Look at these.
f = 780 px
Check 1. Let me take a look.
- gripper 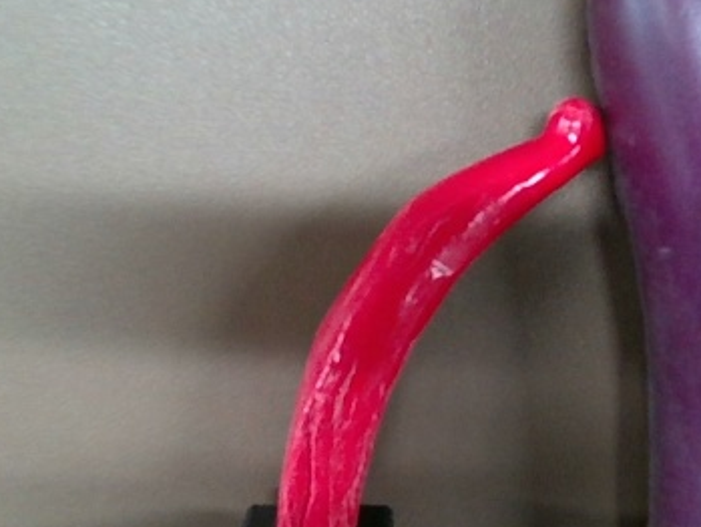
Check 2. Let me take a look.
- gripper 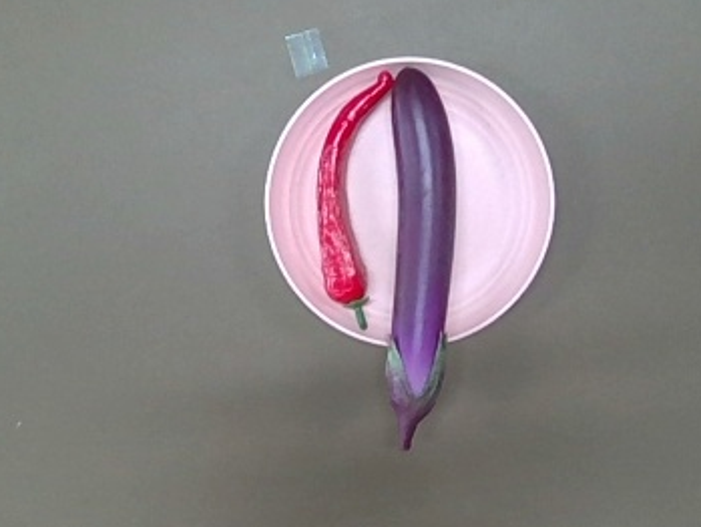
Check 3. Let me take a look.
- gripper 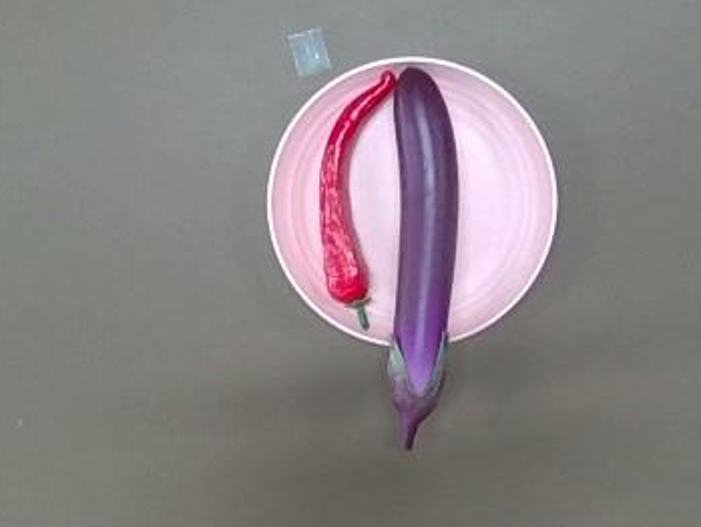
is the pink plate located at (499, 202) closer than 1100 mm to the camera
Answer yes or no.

Yes.

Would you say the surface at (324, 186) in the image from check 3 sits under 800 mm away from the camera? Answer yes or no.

Yes.

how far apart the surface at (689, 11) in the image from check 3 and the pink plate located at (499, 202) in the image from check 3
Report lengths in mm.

186 mm.

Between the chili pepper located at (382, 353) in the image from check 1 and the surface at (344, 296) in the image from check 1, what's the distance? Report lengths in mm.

13 mm.

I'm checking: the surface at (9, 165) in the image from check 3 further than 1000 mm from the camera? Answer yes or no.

No.

